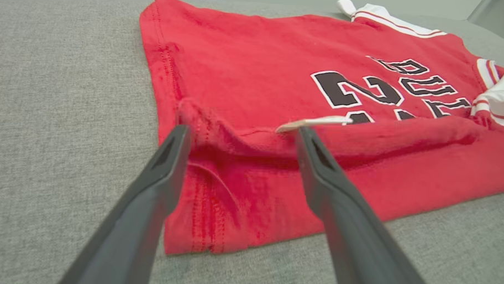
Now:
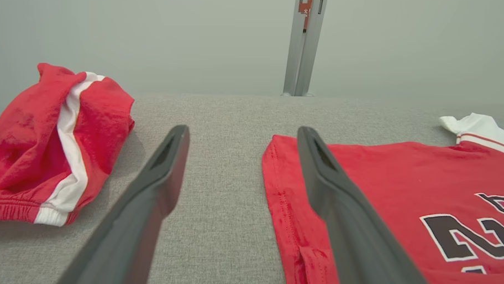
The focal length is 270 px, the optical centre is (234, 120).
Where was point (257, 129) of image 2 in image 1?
[130, 50]
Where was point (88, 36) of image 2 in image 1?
out of view
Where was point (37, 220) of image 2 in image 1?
out of view
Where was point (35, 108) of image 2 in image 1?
out of view
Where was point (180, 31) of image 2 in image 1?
out of view
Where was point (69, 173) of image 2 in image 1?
out of view
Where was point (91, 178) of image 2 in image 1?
out of view
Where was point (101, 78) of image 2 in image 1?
out of view
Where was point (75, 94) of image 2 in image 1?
out of view
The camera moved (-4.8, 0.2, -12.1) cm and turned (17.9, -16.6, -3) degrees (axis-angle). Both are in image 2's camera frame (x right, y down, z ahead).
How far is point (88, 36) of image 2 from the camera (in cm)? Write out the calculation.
In image 1: out of view, so can't triangulate
Estimated depth ~ 69.1 cm
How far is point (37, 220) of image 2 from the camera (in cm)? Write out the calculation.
In image 1: out of view, so can't triangulate
Estimated depth ~ 20.4 cm
